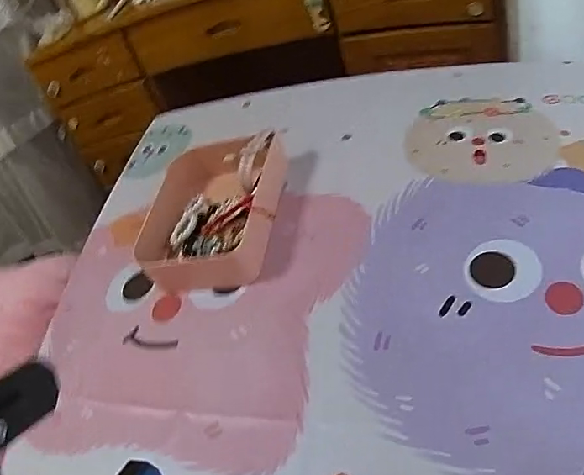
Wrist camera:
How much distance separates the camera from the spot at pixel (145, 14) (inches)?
43.1 in.
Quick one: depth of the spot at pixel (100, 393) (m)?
0.455 m.
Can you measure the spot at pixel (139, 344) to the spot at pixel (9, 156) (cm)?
116.4 cm.
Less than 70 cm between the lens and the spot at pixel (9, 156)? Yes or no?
No.
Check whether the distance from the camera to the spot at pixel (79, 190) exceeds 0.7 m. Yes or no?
Yes.
